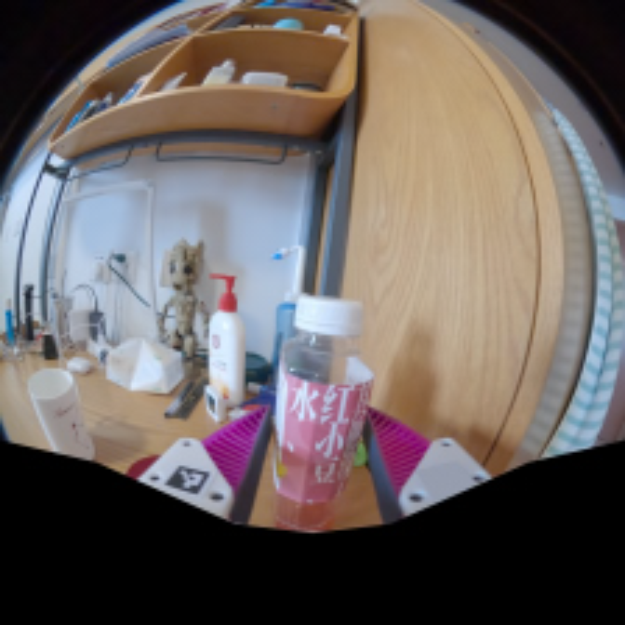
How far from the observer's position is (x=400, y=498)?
62 millimetres

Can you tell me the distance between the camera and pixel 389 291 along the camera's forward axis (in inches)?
10.07

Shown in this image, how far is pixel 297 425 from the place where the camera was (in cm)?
11.5

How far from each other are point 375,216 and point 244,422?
0.277 metres

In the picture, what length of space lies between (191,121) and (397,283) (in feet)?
1.613

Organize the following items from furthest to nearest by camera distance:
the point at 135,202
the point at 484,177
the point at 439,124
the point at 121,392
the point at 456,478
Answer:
the point at 135,202 → the point at 121,392 → the point at 439,124 → the point at 484,177 → the point at 456,478

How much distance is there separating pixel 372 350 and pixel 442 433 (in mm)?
141

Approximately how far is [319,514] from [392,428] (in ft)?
0.277

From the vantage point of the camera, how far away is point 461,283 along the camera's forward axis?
0.155 meters

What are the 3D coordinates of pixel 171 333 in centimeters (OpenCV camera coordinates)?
(-27.0, 4.1, 40.8)

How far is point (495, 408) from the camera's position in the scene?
11.2 cm

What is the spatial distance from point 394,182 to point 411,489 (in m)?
0.287

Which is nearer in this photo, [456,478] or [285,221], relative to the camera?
[456,478]

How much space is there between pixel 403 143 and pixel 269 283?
41.7 centimetres

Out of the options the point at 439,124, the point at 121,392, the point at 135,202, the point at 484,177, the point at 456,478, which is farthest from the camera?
the point at 135,202

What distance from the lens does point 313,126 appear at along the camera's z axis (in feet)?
1.262

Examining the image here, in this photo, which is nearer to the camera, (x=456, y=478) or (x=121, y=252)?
(x=456, y=478)

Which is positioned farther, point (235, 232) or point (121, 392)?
point (235, 232)

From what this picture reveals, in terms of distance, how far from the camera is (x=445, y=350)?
0.168 meters

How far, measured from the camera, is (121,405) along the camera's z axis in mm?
253

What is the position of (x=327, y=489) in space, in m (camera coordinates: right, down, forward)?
(0.009, 0.108, 0.119)

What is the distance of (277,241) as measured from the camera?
550 mm

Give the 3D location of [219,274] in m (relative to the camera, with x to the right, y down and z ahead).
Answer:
(-0.134, -0.052, 0.326)
